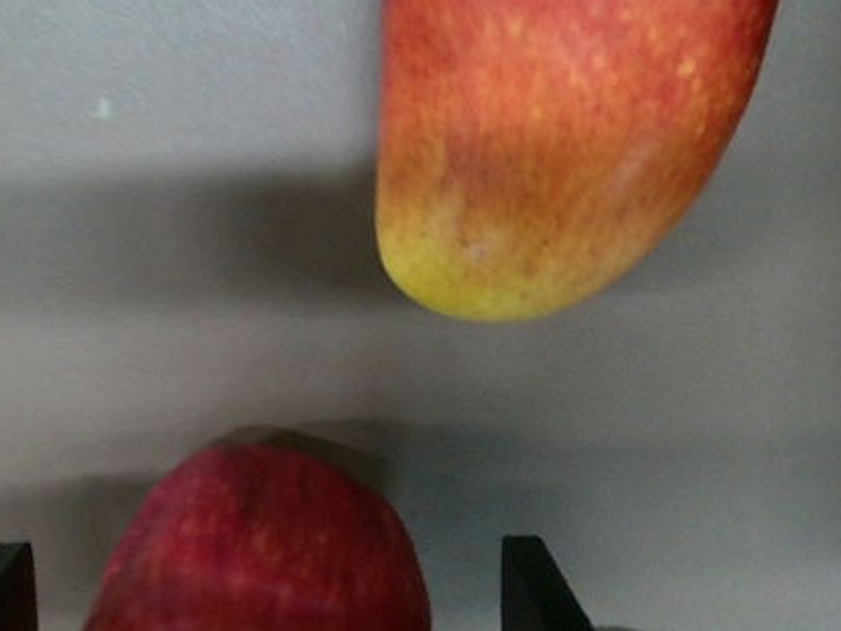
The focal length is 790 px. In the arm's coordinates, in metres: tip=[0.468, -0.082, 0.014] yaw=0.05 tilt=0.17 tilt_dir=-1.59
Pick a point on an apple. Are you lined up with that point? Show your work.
Apple: pixel (252, 599)
Spot straight below the gripper: (273, 557)
Gap right in the image: about -0.001 m
Gap up in the image: about 0.012 m, after correcting for the viewing angle (in raw pixels, the point is below the landing spot)
Image right, in the arm's axes = (cos(yaw), sin(yaw)) = (cos(0.05), sin(0.05)) = (0.999, 0.050)
Image up, in the arm's axes = (-sin(yaw), cos(yaw)) = (-0.050, 0.999)
Move = gap right * image right + gap up * image up = -0.001 * (0.999, 0.050) + 0.012 * (-0.050, 0.999) = (-0.002, 0.012) m
New position = tip + move = (0.468, -0.082) + (-0.002, 0.012) = (0.466, -0.070) m
Distance to move = sqrt((-0.002)^2 + 0.012^2) = 0.012 m
Lined up (within 0.02 m)? 0.012 < 0.02, so yes
